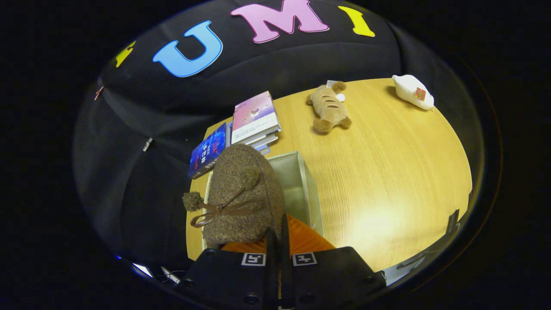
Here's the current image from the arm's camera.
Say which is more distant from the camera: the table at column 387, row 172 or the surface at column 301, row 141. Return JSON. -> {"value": "surface at column 301, row 141"}
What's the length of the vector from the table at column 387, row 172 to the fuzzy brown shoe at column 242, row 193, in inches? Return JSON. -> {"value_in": 13.6}
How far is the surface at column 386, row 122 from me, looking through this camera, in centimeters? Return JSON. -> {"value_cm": 35.4}
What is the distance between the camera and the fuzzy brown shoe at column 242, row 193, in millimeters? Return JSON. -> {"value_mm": 124}
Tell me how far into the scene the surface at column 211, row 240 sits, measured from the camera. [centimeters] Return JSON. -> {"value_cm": 9.2}
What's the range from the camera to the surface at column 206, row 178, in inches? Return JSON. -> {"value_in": 20.5}
